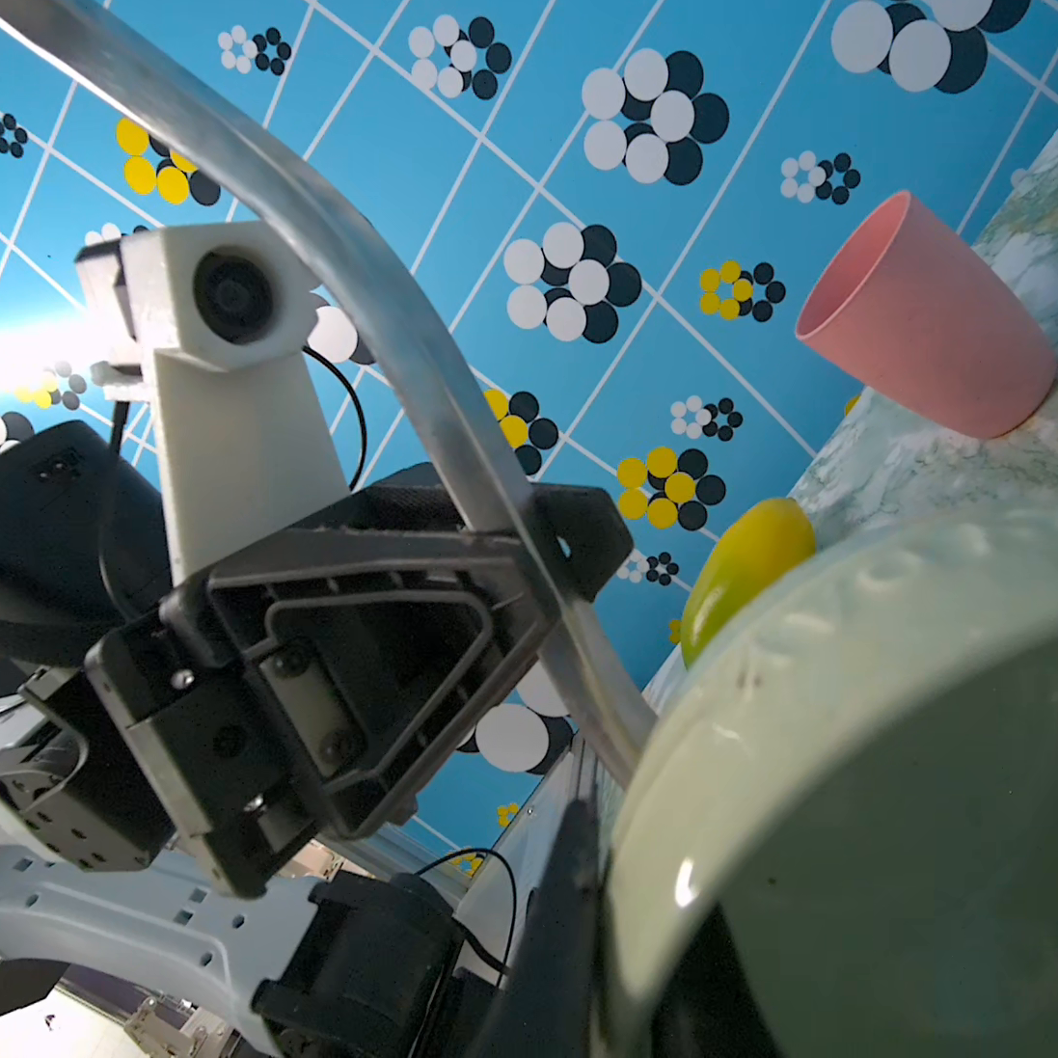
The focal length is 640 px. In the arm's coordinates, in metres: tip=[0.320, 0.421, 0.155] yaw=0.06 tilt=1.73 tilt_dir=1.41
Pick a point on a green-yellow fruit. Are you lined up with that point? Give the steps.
Green-yellow fruit: pixel (767, 541)
Going straight down, the gripper lands: below the image
Offset right in the image ≈ 0.019 m
Offset up in the image ≈ 0.298 m
Image right, in the arm's axes = (cos(yaw), sin(yaw)) = (cos(0.06), sin(0.06)) = (0.998, 0.060)
Image up, in the arm's axes = (-sin(yaw), cos(yaw)) = (-0.060, 0.998)
Move = offset right · image right + offset up · image up = 0.019 · (0.998, 0.060) + 0.298 · (-0.060, 0.998) = (0.001, 0.299) m
Goal = tip + move = (0.320, 0.421) + (0.001, 0.299) = (0.321, 0.720) m
Distance to move = √(0.001² + 0.299²) = 0.299 m
Lined up (within 0.02 m)? 0.299 ≥ 0.02, so no
